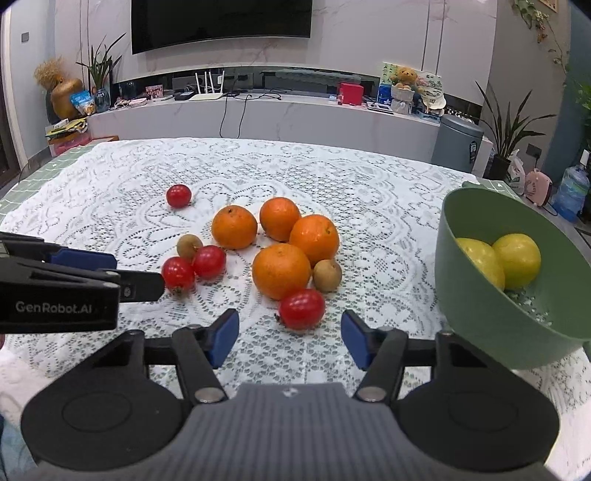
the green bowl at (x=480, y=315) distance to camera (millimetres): 150
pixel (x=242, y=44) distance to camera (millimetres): 1388
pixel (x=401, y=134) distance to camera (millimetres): 1395
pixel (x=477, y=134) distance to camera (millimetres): 1080
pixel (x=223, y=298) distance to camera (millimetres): 227
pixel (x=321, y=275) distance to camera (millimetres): 225
